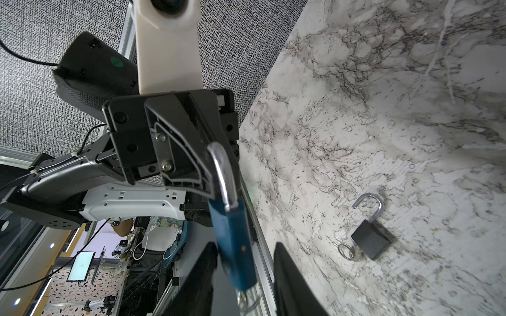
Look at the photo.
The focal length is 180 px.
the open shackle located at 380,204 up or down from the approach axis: down
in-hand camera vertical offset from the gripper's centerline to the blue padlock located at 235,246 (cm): up 2
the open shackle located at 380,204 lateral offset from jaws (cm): right 16
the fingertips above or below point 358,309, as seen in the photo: above
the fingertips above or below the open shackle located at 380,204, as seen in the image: below
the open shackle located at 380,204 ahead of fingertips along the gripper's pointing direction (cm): 10
